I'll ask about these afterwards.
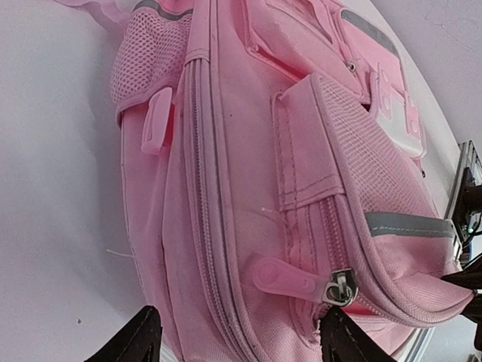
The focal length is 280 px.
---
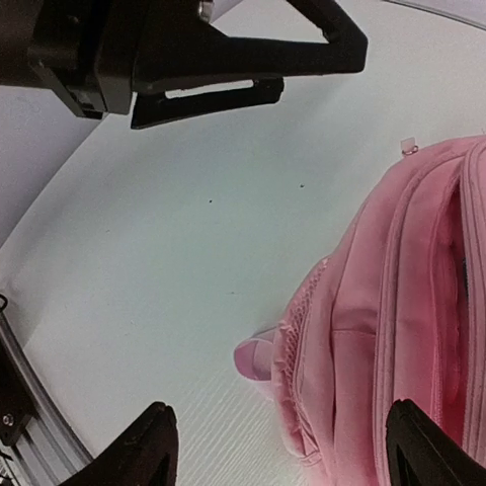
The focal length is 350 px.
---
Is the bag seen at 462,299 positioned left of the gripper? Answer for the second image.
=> no
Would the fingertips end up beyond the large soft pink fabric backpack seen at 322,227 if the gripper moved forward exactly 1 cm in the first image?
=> no
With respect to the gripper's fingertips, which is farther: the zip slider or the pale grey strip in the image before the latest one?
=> the pale grey strip
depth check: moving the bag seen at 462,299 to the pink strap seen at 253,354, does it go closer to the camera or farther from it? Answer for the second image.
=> farther
